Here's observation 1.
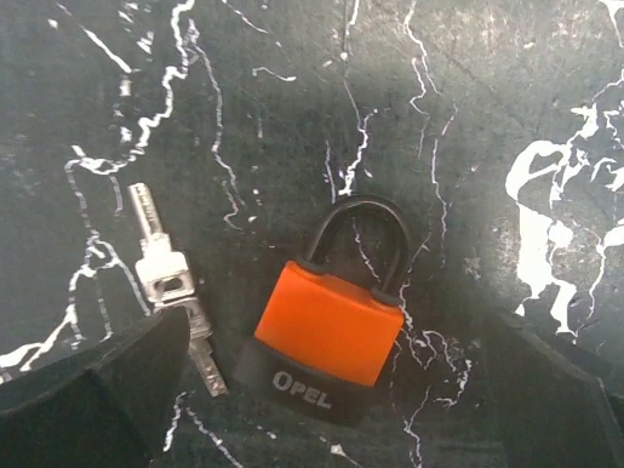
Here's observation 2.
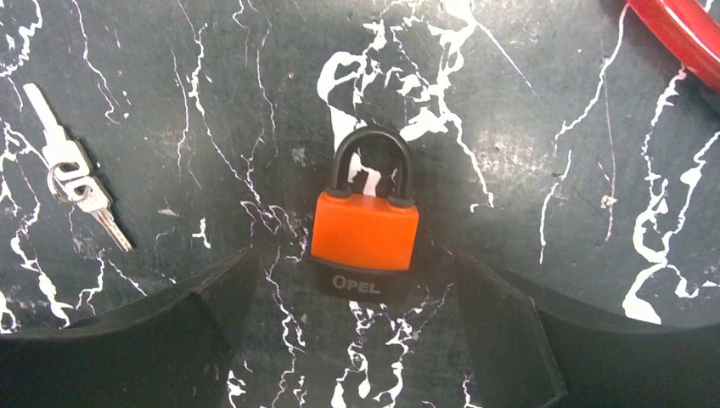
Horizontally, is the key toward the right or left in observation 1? left
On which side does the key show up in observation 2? left
